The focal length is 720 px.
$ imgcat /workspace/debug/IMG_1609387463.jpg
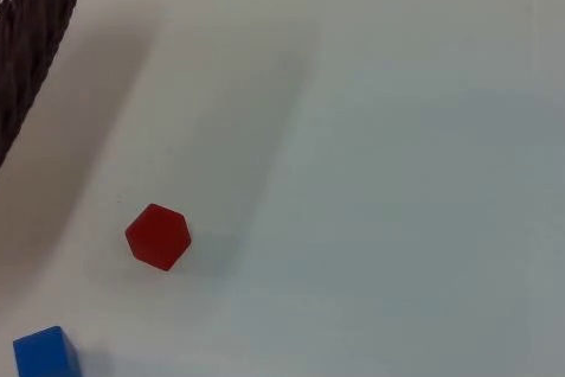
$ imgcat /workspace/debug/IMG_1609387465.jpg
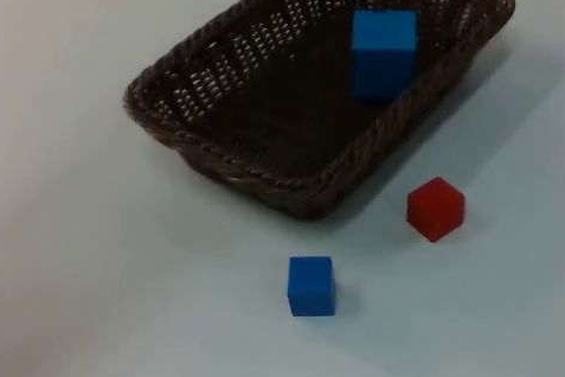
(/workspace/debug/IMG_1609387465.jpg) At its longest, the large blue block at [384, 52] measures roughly 2.8 inches.
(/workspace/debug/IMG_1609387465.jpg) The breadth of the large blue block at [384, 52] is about 1.9 inches.
